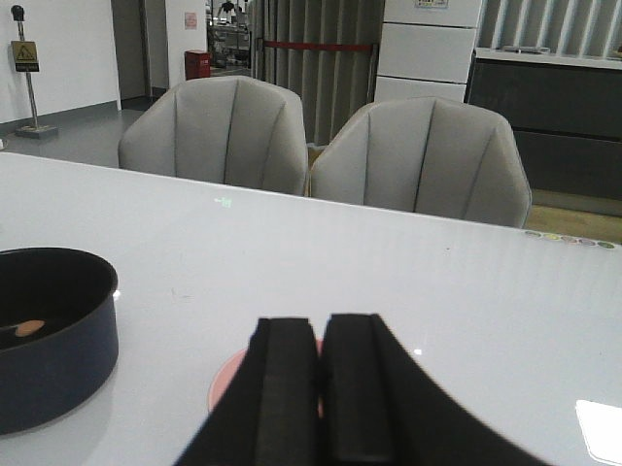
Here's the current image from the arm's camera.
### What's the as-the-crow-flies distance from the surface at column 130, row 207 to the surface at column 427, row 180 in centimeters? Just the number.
68

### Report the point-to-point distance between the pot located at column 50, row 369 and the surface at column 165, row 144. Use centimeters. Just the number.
93

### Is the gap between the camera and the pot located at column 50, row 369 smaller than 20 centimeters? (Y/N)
N.

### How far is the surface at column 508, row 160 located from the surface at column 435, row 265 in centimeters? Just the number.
45

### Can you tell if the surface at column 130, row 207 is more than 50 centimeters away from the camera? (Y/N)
Y.

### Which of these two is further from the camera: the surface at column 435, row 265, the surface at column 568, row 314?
surface at column 435, row 265

